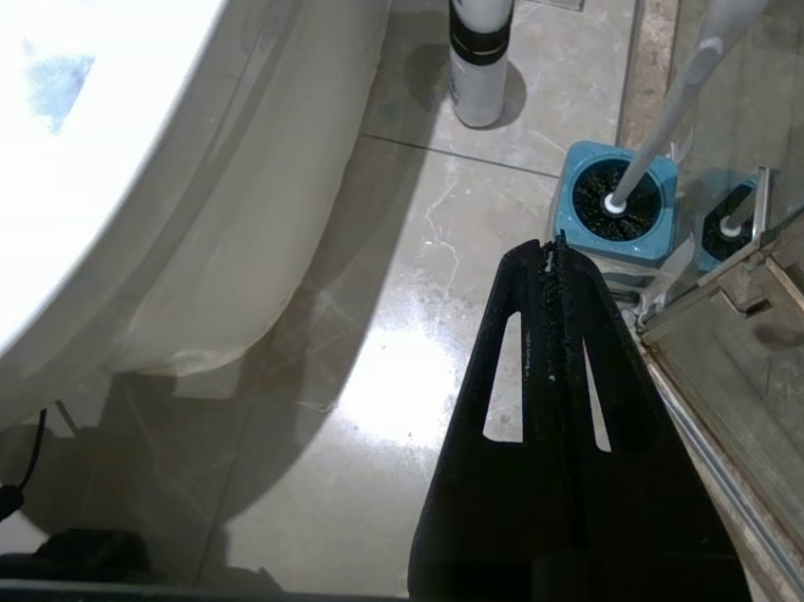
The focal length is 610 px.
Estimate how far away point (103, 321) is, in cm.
31.4
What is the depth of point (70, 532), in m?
0.571
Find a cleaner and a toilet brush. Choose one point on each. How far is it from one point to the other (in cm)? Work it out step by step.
Cleaner: at (480, 33), depth ≈ 55.4 cm
Toilet brush: at (616, 202), depth ≈ 52.2 cm
Difference across the image ≈ 19.6 cm
Depth difference = 55.4 - 52.2 = 3.2 cm
Distance = √(difference across the image² + depth difference²) = √(19.6² + 3.2²) = 19.9 cm
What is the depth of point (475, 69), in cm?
59.7
